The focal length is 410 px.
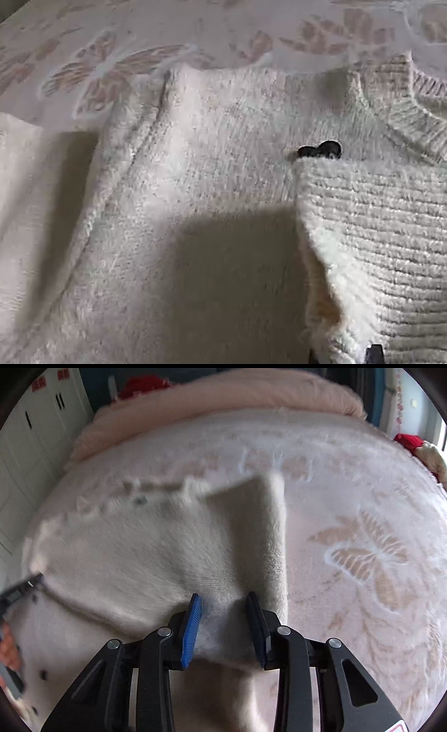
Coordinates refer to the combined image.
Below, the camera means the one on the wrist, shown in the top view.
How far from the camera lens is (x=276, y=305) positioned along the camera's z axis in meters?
0.140

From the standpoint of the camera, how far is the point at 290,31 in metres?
0.292

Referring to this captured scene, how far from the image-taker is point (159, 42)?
32.0 cm

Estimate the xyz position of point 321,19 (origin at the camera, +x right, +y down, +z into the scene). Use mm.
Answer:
(69, -130, 301)

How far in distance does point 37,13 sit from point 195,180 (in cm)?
46.5

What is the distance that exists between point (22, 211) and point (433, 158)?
0.217 metres

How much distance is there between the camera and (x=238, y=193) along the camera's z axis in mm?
181

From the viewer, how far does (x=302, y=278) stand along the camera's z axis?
0.144 metres

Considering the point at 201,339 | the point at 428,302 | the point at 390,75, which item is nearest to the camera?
the point at 428,302

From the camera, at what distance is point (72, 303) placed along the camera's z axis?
0.161m

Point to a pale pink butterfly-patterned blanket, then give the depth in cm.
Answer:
(380,14), 29.7 cm

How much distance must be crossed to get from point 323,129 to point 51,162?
161mm

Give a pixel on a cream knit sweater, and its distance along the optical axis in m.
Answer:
[93, 235], 0.185 m

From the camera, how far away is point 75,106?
27.8 cm

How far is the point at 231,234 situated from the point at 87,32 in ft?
1.013

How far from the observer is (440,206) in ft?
0.437

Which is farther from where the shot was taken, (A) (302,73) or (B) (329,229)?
(A) (302,73)

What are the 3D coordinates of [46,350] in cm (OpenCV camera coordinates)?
(-7.7, 6.3, 14.8)

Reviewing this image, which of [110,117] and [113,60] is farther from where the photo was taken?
[113,60]
